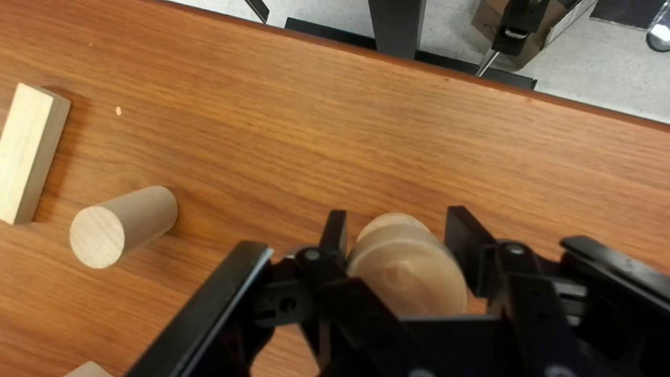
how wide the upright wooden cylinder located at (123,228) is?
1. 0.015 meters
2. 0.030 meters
2
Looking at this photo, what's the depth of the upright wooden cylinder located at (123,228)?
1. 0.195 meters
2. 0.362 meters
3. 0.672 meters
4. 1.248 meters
1
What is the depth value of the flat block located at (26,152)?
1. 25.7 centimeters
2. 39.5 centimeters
1
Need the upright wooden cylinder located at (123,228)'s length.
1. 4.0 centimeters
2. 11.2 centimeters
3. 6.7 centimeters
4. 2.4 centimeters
3
